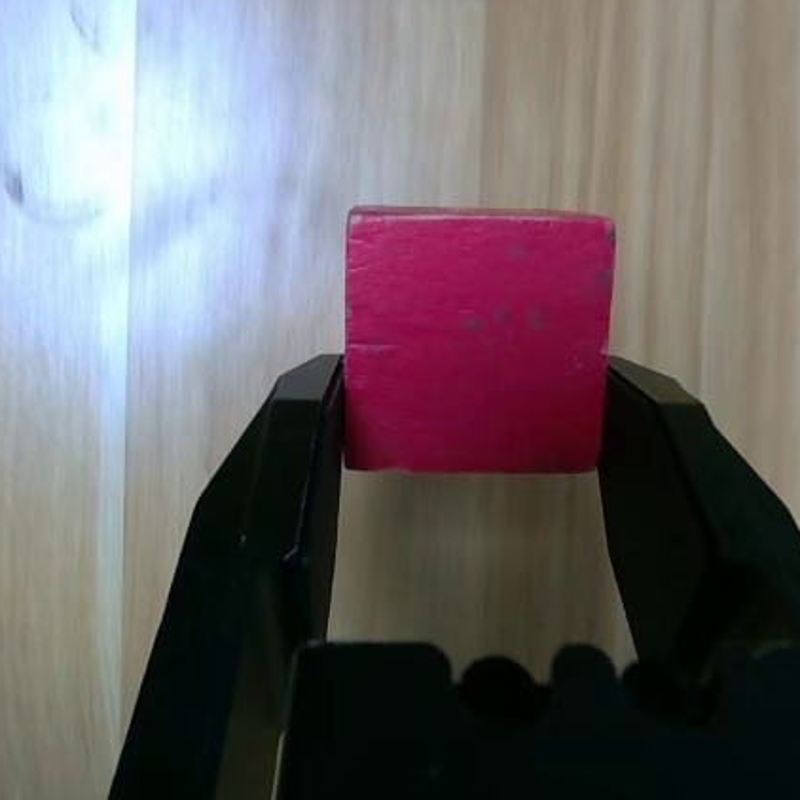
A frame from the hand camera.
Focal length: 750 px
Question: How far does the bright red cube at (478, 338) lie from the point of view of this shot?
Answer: 11.4 centimeters

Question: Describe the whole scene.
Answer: A black gripper holds a pinkish-red block between its two jaws. Behind it is a light wooden surface, with a bright glare at the upper left.

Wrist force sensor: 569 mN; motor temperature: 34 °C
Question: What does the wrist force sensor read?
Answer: 569 mN

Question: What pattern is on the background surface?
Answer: It has a pale wood grain with streaks running up and down the photo.

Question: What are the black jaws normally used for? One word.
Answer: Gripping

